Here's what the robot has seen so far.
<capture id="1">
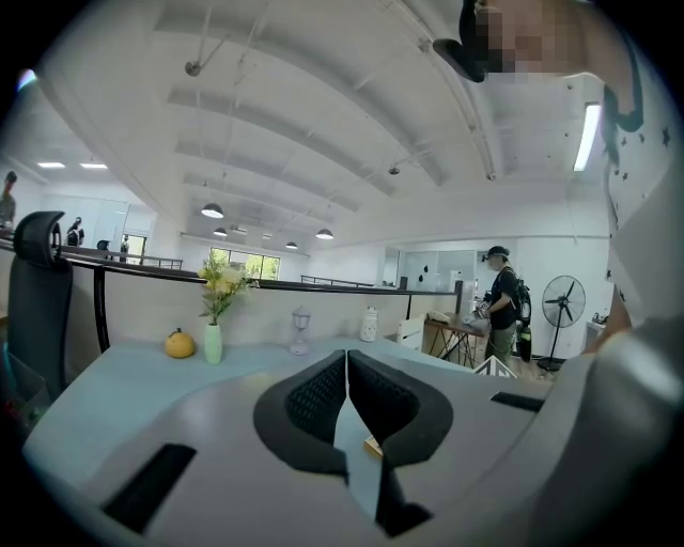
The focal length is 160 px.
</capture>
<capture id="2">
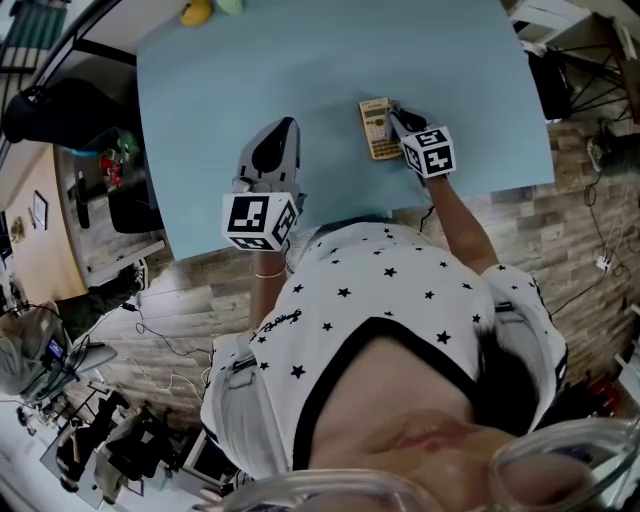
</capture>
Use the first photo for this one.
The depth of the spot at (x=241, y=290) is 0.46 meters.
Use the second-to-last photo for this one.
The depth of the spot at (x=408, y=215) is 4.02 meters.
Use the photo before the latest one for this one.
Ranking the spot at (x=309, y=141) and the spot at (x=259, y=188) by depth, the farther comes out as the spot at (x=259, y=188).
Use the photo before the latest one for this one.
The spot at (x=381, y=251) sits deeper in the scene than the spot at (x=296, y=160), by 1.41 meters.
